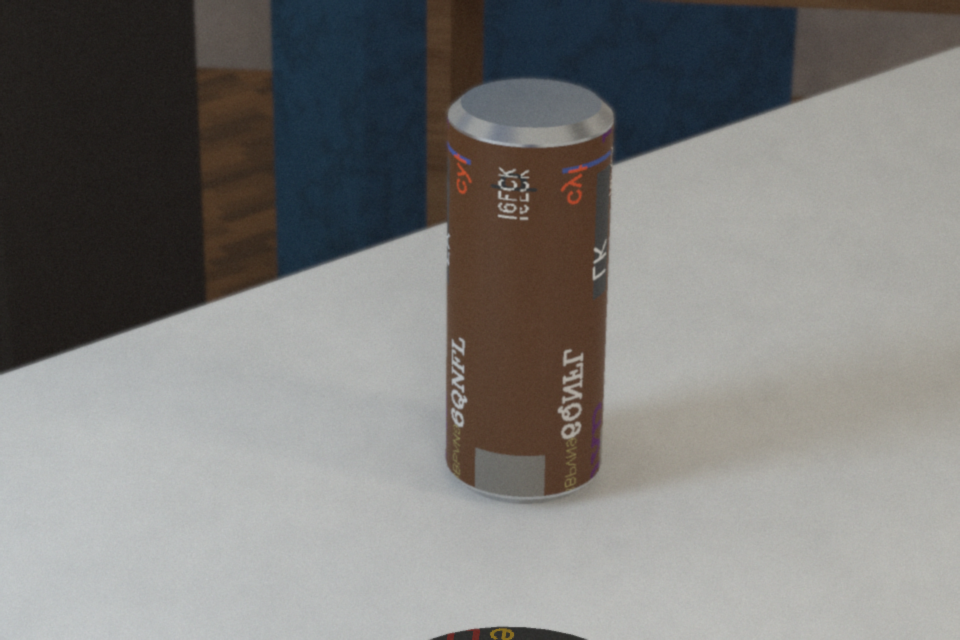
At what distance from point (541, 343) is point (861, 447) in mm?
138

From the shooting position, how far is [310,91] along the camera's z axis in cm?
245.5

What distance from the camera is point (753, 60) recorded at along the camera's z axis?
2.784 metres

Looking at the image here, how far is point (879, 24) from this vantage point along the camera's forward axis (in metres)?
3.182

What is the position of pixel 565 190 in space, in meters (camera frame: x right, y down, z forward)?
(0.027, -0.041, 0.757)

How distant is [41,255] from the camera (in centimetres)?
222.4

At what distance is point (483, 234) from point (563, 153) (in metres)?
0.038

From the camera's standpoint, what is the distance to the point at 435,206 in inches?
67.82

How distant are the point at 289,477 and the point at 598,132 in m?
0.165

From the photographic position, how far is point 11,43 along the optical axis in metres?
2.126

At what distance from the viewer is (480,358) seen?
78.5 centimetres

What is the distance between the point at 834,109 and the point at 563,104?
40.9cm

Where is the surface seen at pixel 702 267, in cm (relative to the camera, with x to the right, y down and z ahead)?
(9.0, -2.1, 98.3)

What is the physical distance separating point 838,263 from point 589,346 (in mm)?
231

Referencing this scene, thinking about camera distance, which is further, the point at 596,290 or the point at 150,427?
the point at 150,427

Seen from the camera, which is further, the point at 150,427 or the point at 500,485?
the point at 150,427

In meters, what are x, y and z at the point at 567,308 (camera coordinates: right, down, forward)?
(0.028, -0.004, 0.775)

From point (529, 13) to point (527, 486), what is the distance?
1.750 meters

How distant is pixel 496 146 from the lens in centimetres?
75.1

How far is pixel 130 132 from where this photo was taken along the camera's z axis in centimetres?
224.7
